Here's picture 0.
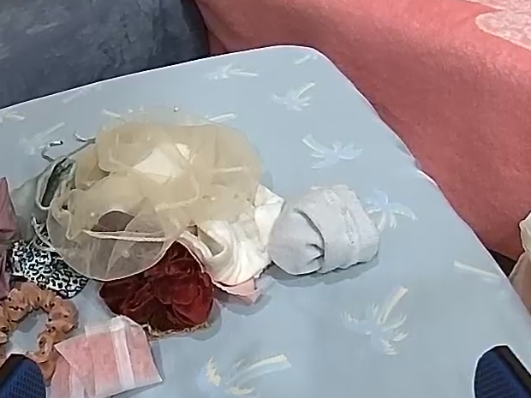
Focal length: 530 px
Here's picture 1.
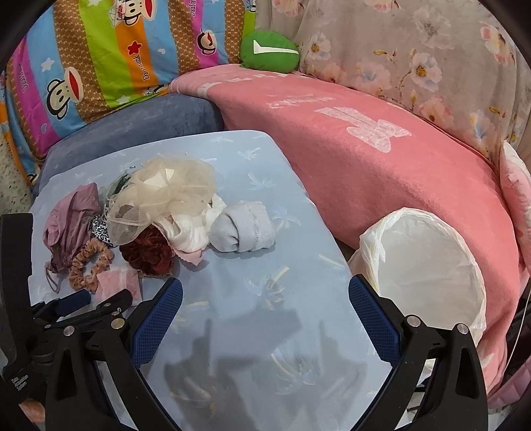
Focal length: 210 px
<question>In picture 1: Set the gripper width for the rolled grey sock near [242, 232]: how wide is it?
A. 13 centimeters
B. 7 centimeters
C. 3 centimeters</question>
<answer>B. 7 centimeters</answer>
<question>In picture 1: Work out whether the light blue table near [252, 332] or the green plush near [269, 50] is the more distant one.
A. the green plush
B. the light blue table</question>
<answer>A. the green plush</answer>
